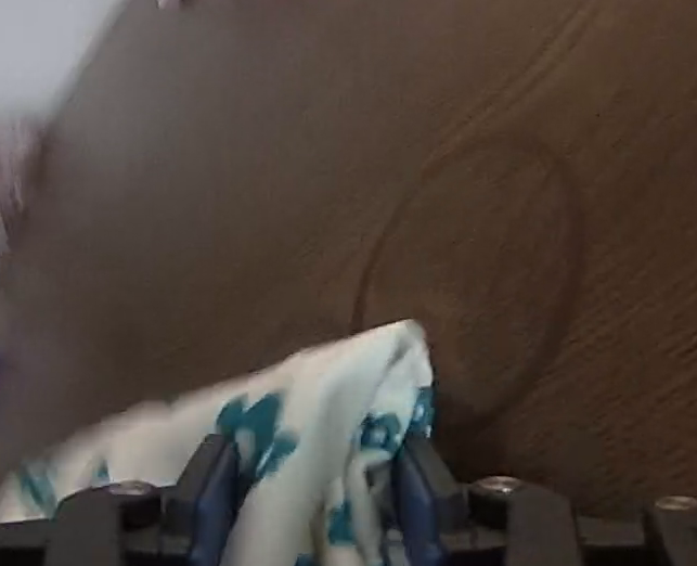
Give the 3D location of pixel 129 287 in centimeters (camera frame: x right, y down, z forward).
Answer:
(-11.4, 0.3, 41.4)

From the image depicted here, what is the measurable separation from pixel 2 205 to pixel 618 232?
0.824m

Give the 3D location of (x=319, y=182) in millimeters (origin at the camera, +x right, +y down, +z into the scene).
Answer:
(-10, -35, 283)

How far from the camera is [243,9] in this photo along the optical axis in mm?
436

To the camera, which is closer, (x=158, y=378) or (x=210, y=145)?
(x=158, y=378)

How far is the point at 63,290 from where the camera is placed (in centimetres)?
53.7

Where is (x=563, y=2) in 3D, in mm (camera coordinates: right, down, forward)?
(59, -76, 206)

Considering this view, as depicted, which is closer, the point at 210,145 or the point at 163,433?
the point at 163,433

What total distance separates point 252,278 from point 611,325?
16.9 centimetres

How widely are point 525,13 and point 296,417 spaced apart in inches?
5.60

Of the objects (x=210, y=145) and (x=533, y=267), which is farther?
(x=210, y=145)

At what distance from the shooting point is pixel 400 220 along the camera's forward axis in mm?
233

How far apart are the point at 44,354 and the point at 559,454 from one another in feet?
1.436

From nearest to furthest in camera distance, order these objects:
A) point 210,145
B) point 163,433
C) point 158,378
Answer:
point 163,433
point 158,378
point 210,145

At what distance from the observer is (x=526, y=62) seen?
0.211 metres

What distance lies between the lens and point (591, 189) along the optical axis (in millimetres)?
175

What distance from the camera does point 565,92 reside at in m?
0.194

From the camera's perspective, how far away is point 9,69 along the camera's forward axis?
91.7 centimetres

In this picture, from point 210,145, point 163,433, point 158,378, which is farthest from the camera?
point 210,145

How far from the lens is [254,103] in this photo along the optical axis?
1.194 ft

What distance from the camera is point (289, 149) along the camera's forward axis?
31.4cm

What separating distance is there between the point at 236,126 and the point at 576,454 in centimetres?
26.2

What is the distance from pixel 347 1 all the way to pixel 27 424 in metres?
0.342
